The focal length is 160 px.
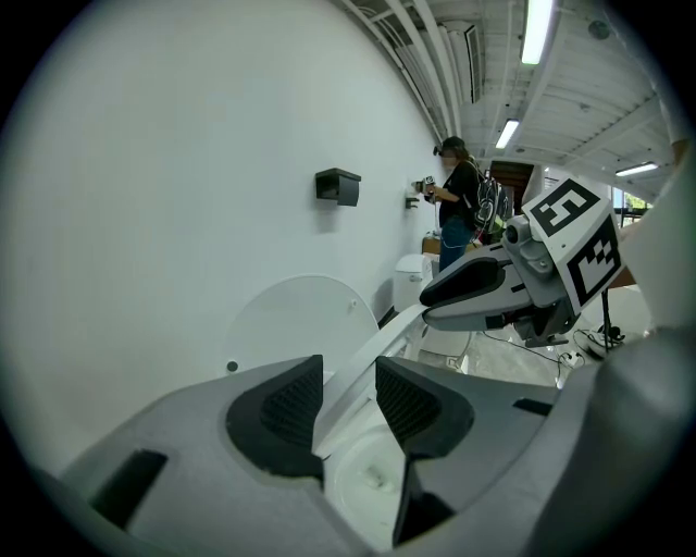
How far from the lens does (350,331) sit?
14.02 inches

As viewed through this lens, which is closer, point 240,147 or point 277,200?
point 240,147

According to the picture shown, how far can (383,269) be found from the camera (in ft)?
4.054

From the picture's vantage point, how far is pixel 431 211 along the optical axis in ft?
8.122

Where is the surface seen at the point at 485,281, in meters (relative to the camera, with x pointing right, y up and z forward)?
(0.159, -0.005, 0.154)

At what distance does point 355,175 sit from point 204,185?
1.728ft

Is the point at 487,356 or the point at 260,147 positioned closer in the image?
the point at 260,147

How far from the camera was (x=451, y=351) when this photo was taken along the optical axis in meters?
0.985

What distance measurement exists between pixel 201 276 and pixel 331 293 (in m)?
0.348

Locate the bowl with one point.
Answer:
(361, 484)

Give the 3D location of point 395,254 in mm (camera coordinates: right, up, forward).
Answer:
(435, 202, 1400)

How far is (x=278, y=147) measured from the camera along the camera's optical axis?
433 millimetres

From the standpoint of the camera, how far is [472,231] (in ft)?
3.793

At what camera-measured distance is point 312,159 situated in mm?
549

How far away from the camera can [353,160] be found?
734 millimetres

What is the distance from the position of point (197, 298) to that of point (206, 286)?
4.0cm

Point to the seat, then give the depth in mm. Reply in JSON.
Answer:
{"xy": [370, 356], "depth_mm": 106}

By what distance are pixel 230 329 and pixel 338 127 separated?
87.1 centimetres

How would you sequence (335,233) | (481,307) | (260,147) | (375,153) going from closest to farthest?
(481,307)
(260,147)
(335,233)
(375,153)
